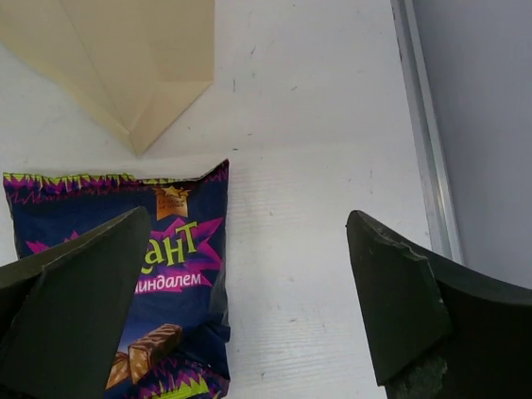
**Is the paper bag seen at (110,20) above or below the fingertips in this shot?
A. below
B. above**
B. above

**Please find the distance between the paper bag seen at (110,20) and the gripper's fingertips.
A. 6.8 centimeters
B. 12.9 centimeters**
B. 12.9 centimeters

